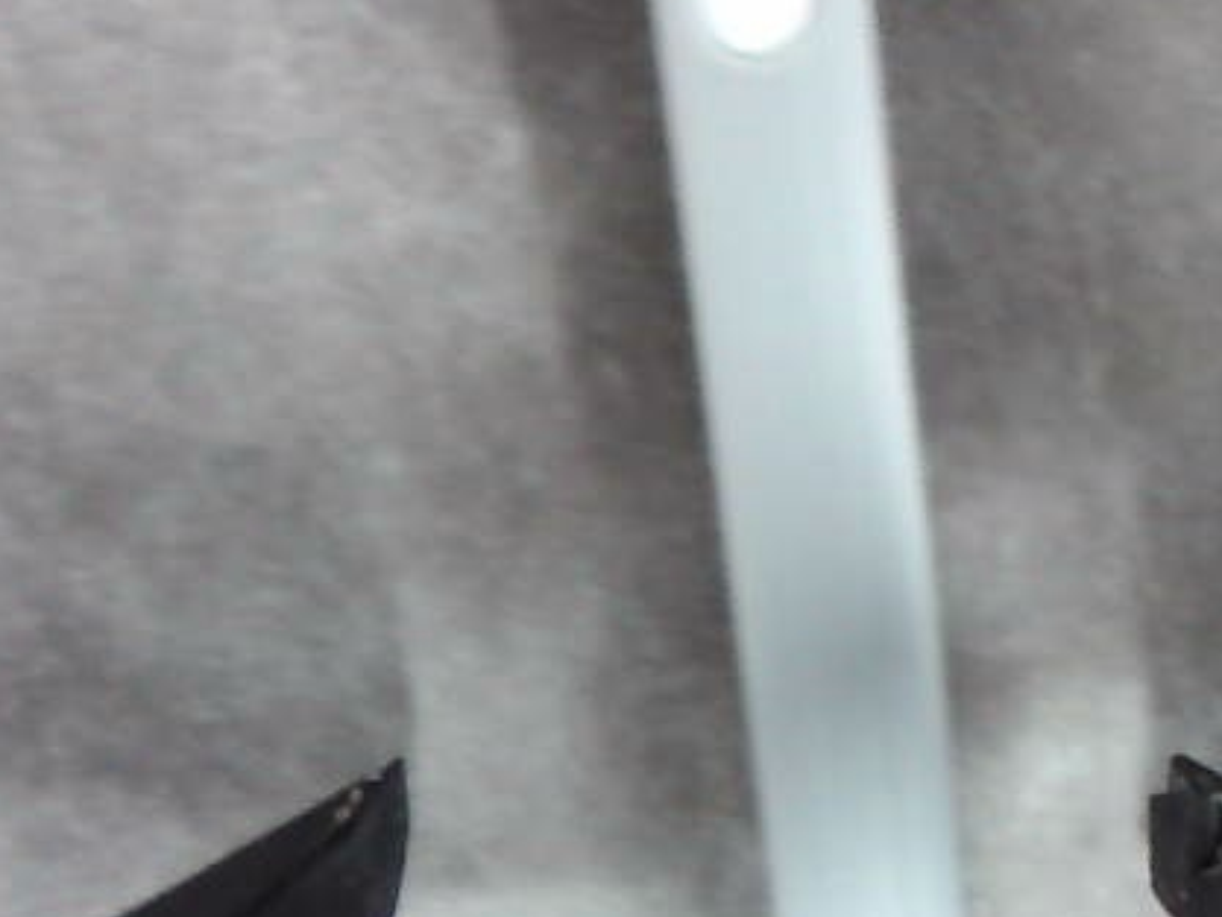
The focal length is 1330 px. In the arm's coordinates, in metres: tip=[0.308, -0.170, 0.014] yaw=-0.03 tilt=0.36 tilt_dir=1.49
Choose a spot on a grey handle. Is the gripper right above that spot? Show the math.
Grey handle: pixel (821, 566)
Going straight down, the gripper lands at: (782, 807)
Error right in the picture ≈ 0.003 m
Error up in the picture ≈ 0.024 m
Picture right, in the arm's axes = (cos(yaw), sin(yaw)) = (cos(-0.03), sin(-0.03)) = (1.000, -0.030)
Picture up, in the arm's axes = (-sin(yaw), cos(yaw)) = (0.030, 1.000)
Move = error right · picture right + error up · picture up = 0.003 · (1.000, -0.030) + 0.024 · (0.030, 1.000) = (0.004, 0.024) m
Target = tip + move = (0.308, -0.170) + (0.004, 0.024) = (0.312, -0.146) m
Length of the move = √(0.004² + 0.024²) = 0.024 m
Lined up (within 0.02 m)? 0.024 ≥ 0.02, so no
